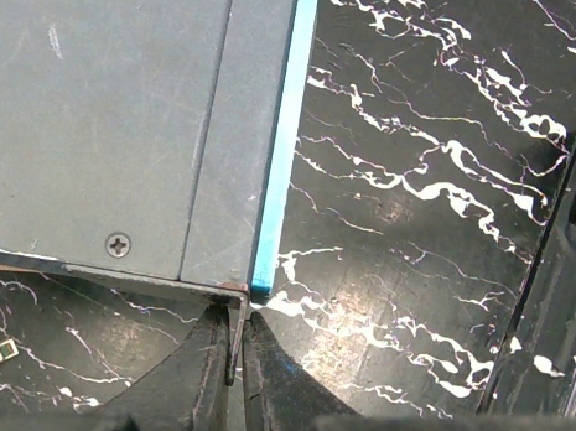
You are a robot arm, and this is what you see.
The teal strip lies ahead of the gripper tips, along the gripper axis, by 4 cm.
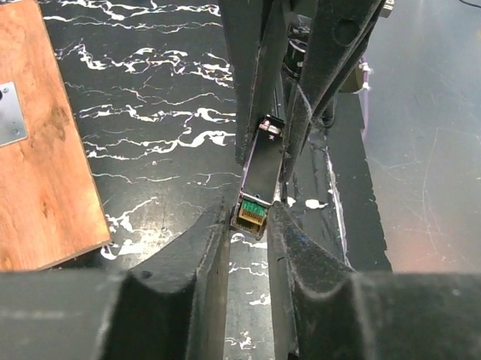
The brown wooden board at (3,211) lies ahead of the gripper tips, along the gripper axis, by 14 cm.
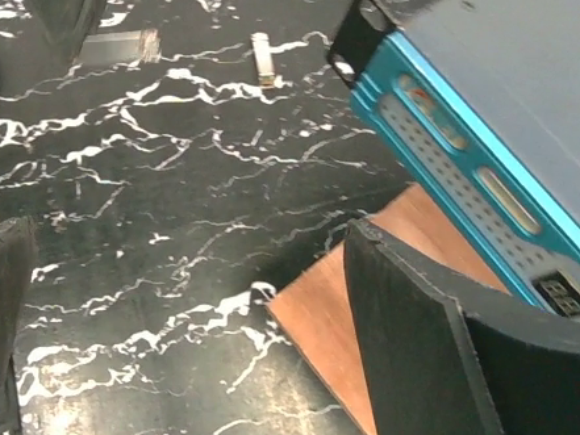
The brown wooden board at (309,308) lies ahead of the gripper tips, along the gripper axis, by 12 cm.
